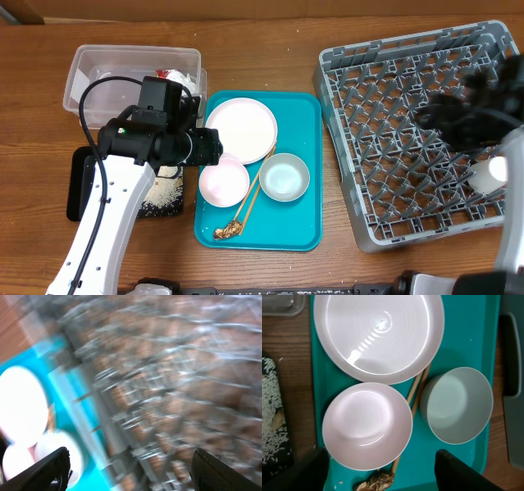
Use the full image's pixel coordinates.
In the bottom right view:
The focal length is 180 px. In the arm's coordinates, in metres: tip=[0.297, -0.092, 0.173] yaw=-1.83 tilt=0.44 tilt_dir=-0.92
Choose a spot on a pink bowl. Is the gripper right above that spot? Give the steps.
Pink bowl: pixel (366, 425)
Going straight down, the gripper lands at: (349, 403)
Offset right in the image ≈ 0.025 m
Offset up in the image ≈ -0.037 m
Image right, in the arm's axes = (cos(yaw), sin(yaw)) = (cos(-1.83), sin(-1.83)) = (-0.256, -0.967)
Image up, in the arm's axes = (-sin(yaw), cos(yaw)) = (0.967, -0.256)
Move = offset right * image right + offset up * image up = 0.025 * (-0.256, -0.967) + (-0.037) * (0.967, -0.256) = (-0.042, -0.015) m
Goal = tip + move = (0.297, -0.092) + (-0.042, -0.015) = (0.255, -0.107) m
Length of the move = sqrt((-0.042)^2 + (-0.015)^2) = 0.045 m
Lined up (within 0.02 m)? 0.045 >= 0.02, so no
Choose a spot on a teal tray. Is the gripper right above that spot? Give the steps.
Teal tray: pixel (466, 332)
Going straight down, the gripper lands at: (349, 403)
Offset right in the image ≈ 0.202 m
Offset up in the image ≈ 0.117 m
Image right, in the arm's axes = (cos(yaw), sin(yaw)) = (cos(-1.83), sin(-1.83)) = (-0.256, -0.967)
Image up, in the arm's axes = (-sin(yaw), cos(yaw)) = (0.967, -0.256)
Move = offset right * image right + offset up * image up = 0.202 * (-0.256, -0.967) + 0.117 * (0.967, -0.256) = (0.061, -0.225) m
Goal = tip + move = (0.297, -0.092) + (0.061, -0.225) = (0.358, -0.317) m
Length of the move = sqrt(0.061^2 + (-0.225)^2) = 0.233 m
Lined up (within 0.02 m)? 0.233 >= 0.02, so no
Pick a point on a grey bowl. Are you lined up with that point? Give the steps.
Grey bowl: pixel (459, 404)
Going straight down, the gripper lands at: (349, 403)
Offset right in the image ≈ 0.196 m
Offset up in the image ≈ -0.009 m
Image right, in the arm's axes = (cos(yaw), sin(yaw)) = (cos(-1.83), sin(-1.83)) = (-0.256, -0.967)
Image up, in the arm's axes = (-sin(yaw), cos(yaw)) = (0.967, -0.256)
Move = offset right * image right + offset up * image up = 0.196 * (-0.256, -0.967) + (-0.009) * (0.967, -0.256) = (-0.059, -0.187) m
Goal = tip + move = (0.297, -0.092) + (-0.059, -0.187) = (0.238, -0.279) m
Length of the move = sqrt((-0.059)^2 + (-0.187)^2) = 0.196 m
Lined up (within 0.02 m)? 0.196 >= 0.02, so no
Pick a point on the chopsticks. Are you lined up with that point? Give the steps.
Chopsticks: pixel (414, 389)
Going straight down, the gripper lands at: (349, 403)
Offset right in the image ≈ 0.103 m
Offset up in the image ≈ 0.018 m
Image right, in the arm's axes = (cos(yaw), sin(yaw)) = (cos(-1.83), sin(-1.83)) = (-0.256, -0.967)
Image up, in the arm's axes = (-sin(yaw), cos(yaw)) = (0.967, -0.256)
Move = offset right * image right + offset up * image up = 0.103 * (-0.256, -0.967) + 0.018 * (0.967, -0.256) = (-0.009, -0.104) m
Goal = tip + move = (0.297, -0.092) + (-0.009, -0.104) = (0.288, -0.196) m
Length of the move = sqrt((-0.009)^2 + (-0.104)^2) = 0.104 m
Lined up (within 0.02 m)? 0.104 >= 0.02, so no
